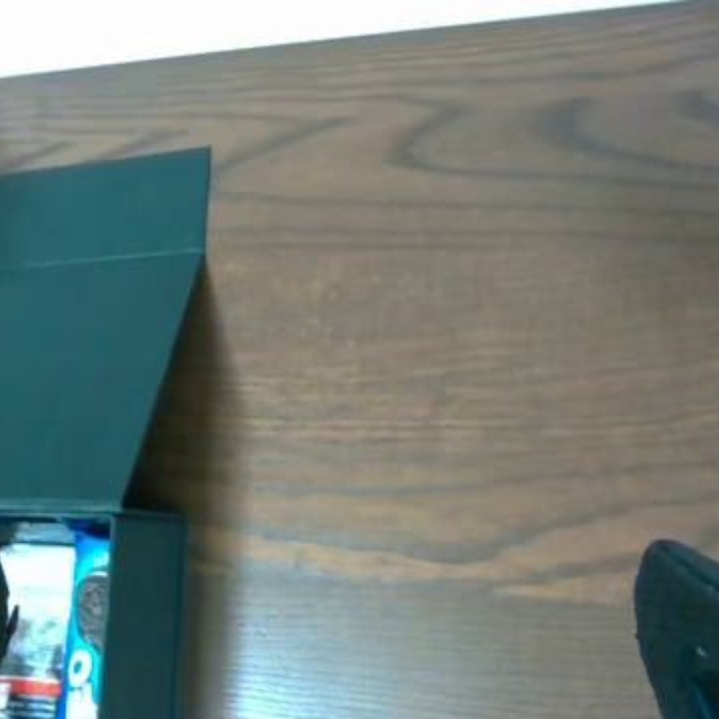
Say how the jaws should travel, in their own frame, to arrive at the blue packet located at [84, 642].
A. right by 0.115 meters, down by 0.195 meters and forward by 0.163 meters B. left by 0.115 meters, down by 0.195 meters and forward by 0.163 meters C. right by 0.115 meters, up by 0.195 meters and forward by 0.163 meters D. left by 0.115 meters, up by 0.195 meters and forward by 0.163 meters

B

